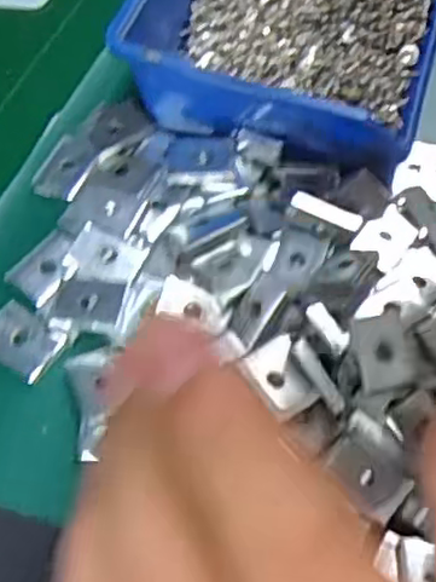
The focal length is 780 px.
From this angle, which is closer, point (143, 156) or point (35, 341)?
point (35, 341)

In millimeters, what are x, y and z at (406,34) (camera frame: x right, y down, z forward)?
(81, -111, 326)

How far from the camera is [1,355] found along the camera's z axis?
297 millimetres

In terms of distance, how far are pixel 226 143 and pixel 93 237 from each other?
6.7 centimetres

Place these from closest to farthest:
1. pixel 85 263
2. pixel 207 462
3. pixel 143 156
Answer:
pixel 207 462
pixel 85 263
pixel 143 156

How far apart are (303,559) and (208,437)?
0.87 inches

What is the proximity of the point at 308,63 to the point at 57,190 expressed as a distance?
11.9cm

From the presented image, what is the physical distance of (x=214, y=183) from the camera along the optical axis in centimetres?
31.9

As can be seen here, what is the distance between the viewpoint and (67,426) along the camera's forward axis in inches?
11.30

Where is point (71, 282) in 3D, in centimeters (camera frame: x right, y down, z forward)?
(-5.5, -0.4, 30.2)

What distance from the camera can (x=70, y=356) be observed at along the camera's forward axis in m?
0.297

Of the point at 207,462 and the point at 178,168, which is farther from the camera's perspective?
the point at 178,168

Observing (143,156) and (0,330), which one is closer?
(0,330)

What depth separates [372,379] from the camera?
0.269m

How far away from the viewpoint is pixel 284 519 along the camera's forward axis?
0.359 ft

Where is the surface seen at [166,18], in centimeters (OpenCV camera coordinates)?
(-2.3, -12.2, 34.7)

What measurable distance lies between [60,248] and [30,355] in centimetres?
4.4

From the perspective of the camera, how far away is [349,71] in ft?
1.054

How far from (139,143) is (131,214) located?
38 millimetres

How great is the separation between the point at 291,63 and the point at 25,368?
16.5cm

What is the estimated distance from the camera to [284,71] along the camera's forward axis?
32.7cm

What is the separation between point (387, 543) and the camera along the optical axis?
0.840ft

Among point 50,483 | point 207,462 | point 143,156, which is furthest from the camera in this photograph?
point 143,156
